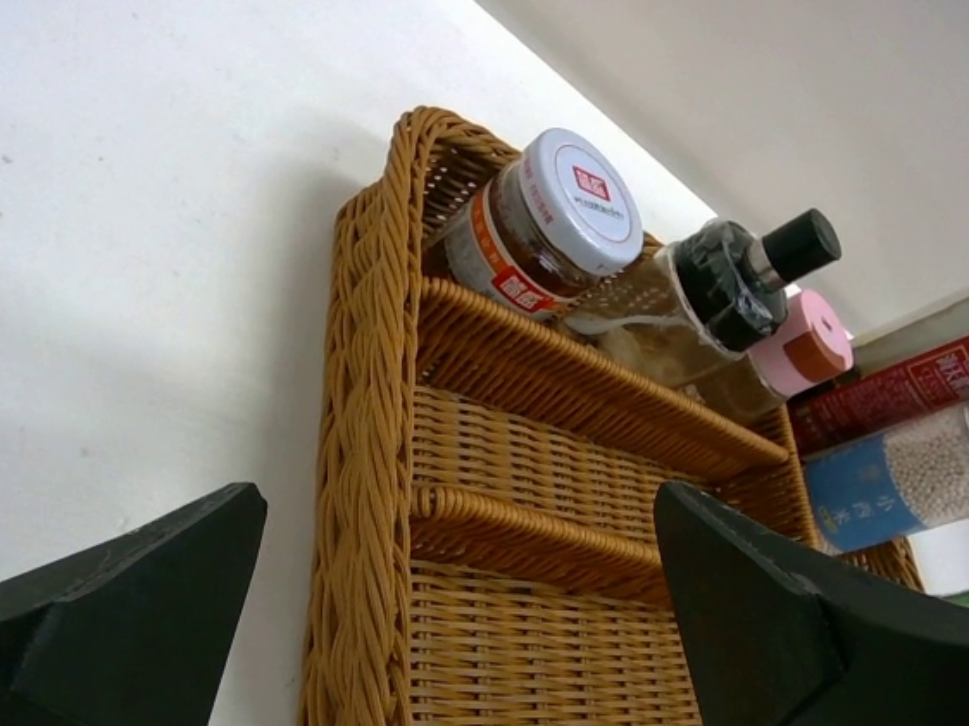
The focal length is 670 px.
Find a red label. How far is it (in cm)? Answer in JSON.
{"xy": [956, 371], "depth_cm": 36.7}
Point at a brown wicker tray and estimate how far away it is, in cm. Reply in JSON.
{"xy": [499, 676], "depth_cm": 26.5}
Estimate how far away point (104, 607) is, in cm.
9.1
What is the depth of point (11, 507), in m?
0.193
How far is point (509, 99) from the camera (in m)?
0.465
